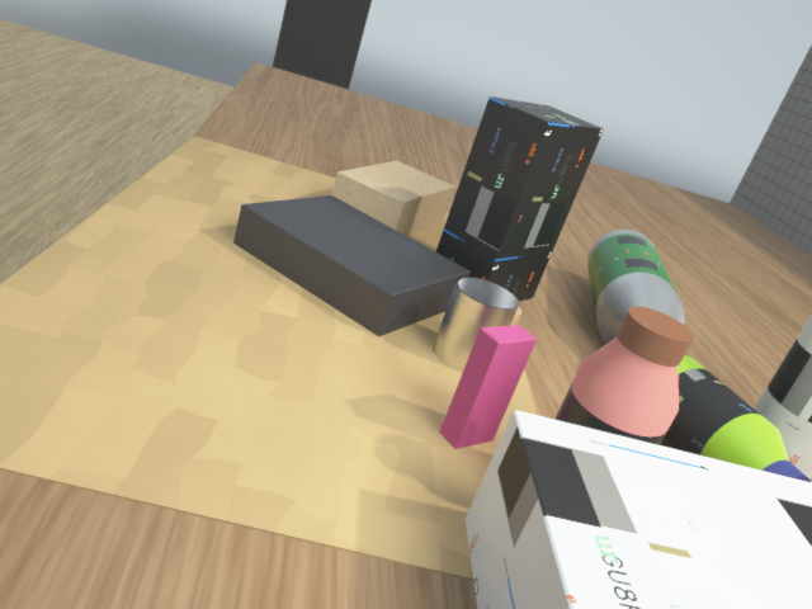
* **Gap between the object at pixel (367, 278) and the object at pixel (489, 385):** 0.095 metres
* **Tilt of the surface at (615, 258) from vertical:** 44 degrees
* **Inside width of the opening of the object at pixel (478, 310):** 0.040 metres
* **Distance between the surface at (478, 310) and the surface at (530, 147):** 0.135 metres
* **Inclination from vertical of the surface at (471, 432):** 0 degrees
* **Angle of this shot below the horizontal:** 24 degrees
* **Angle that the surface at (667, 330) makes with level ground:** 1 degree
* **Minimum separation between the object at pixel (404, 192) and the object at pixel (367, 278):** 0.041 metres
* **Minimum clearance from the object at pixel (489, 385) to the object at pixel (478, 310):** 0.056 metres
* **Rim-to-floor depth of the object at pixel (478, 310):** 0.047 metres
